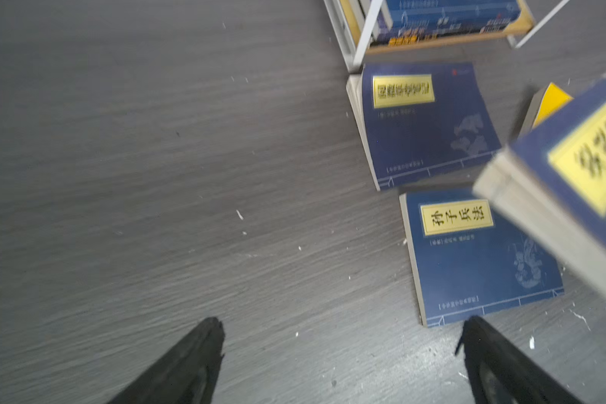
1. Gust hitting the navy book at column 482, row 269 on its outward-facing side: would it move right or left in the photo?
left
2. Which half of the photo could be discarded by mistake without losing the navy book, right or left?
left
